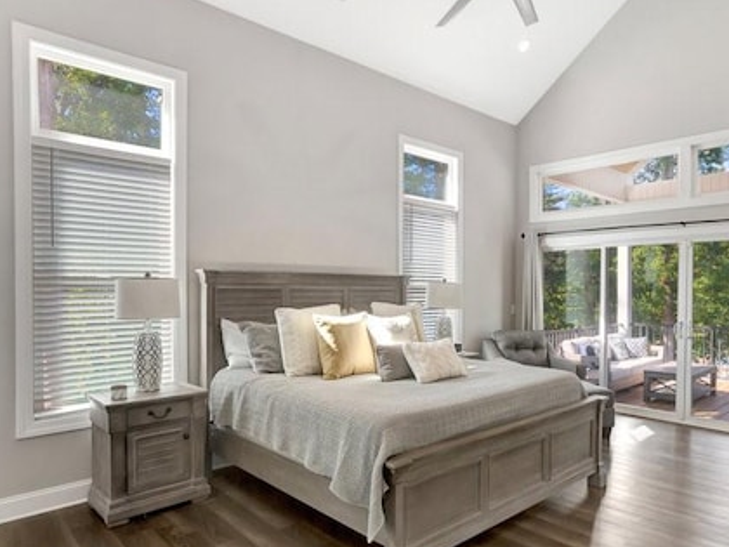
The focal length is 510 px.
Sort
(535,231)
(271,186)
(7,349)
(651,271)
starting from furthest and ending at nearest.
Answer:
(535,231)
(651,271)
(271,186)
(7,349)

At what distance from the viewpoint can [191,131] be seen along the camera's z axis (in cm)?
402

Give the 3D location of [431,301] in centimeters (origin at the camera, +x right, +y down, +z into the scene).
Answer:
(68, 29, 508)

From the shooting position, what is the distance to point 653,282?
5505 millimetres

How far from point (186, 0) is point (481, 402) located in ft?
11.9

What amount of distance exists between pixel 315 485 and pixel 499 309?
14.4ft

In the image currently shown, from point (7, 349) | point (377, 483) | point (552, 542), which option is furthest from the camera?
point (7, 349)

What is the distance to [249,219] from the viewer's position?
4.32 m

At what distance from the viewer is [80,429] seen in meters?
3.46

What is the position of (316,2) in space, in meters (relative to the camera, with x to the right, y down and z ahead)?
(-0.38, -2.24, 4.38)

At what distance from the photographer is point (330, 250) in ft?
15.9

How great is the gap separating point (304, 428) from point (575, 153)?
5042mm

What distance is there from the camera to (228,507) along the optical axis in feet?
10.8

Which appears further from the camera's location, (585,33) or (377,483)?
(585,33)

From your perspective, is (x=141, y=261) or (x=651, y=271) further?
(x=651, y=271)

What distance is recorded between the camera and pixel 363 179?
5.14 meters

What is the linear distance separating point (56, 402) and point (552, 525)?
10.6ft

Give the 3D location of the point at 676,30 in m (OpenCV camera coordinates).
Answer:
(3.33, -2.58, 5.36)

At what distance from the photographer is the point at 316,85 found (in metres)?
4.78

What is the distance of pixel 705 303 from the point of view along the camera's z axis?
514cm

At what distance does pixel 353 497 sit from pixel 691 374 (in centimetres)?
452

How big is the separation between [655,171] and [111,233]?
17.7 ft

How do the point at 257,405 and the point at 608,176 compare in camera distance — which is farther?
the point at 608,176
